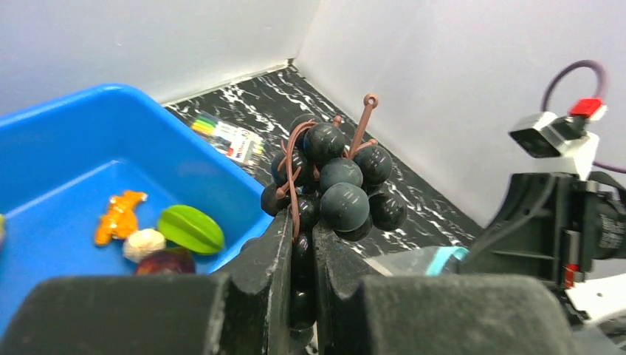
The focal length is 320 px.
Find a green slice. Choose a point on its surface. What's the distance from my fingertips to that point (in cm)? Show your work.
Where the fingertips would meet: at (302, 221), depth ≈ 14.9 cm
Green slice: at (187, 227), depth ≈ 43.7 cm
Ahead = object depth − fingertip depth = 43.7 − 14.9 = 28.8 cm
Right of the fingertips ≈ -16.2 cm
Down from the fingertips ≈ 4.6 cm
Total distance = √(ahead² + right² + down²) = √(28.8² + (-16.2)² + 4.6²) = 33.4 cm
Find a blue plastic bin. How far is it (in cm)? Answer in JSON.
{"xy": [97, 144], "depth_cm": 46.3}
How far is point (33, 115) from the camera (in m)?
0.367
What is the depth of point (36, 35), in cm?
40.0
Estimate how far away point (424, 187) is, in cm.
79.3
